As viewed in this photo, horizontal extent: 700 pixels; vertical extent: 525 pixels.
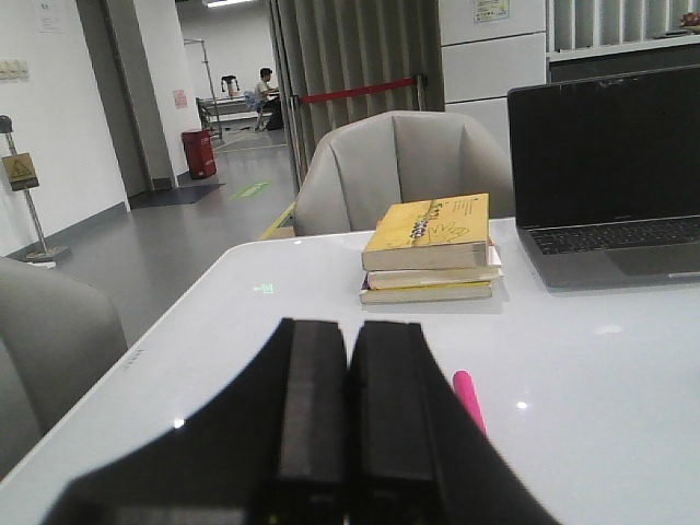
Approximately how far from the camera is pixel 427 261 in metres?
0.624

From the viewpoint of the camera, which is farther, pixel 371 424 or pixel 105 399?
pixel 105 399

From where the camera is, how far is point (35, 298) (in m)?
0.718

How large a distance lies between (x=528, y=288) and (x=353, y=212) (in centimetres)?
59.4

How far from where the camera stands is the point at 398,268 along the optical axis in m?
0.635

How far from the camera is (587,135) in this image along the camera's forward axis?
0.771 m

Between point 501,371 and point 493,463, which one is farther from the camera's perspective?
point 501,371

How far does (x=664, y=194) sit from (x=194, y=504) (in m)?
0.851

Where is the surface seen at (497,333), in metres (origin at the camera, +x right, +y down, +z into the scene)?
(0.147, 0.095, 0.540)

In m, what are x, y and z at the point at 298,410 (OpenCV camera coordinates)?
(-0.008, 0.027, 0.085)

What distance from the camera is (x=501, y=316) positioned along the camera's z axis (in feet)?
1.874

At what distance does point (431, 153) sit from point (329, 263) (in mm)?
474

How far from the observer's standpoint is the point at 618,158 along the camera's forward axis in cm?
77.0

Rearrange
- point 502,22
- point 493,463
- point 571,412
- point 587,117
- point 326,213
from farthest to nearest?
1. point 502,22
2. point 326,213
3. point 587,117
4. point 571,412
5. point 493,463

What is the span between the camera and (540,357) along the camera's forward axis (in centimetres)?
48.9

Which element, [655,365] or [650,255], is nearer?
[655,365]

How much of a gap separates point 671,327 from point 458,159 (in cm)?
69.7

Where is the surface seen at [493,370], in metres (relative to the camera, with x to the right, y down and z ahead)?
(0.127, 0.117, 0.478)

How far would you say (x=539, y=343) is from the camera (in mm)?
511

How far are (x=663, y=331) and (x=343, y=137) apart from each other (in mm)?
815

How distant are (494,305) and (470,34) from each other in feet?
9.527

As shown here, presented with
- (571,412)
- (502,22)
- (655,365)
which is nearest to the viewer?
(571,412)

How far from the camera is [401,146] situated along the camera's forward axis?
1.188 metres
